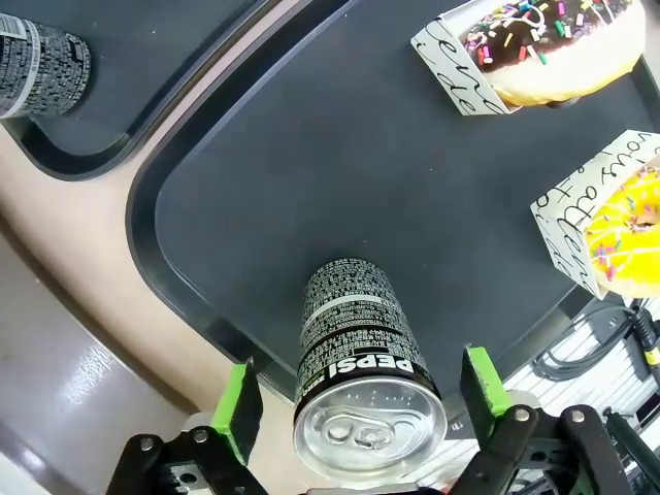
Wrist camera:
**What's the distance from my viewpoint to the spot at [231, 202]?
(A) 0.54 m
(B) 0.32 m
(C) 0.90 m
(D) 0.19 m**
D

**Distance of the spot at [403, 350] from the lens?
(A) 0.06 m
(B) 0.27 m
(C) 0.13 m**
C

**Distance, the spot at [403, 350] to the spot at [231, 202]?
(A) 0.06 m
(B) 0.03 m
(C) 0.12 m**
C

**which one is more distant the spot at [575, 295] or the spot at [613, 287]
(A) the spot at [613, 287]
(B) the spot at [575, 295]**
B

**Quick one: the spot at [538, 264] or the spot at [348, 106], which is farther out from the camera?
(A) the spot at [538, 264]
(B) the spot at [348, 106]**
A

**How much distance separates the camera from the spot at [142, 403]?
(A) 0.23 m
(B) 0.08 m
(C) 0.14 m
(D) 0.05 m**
A

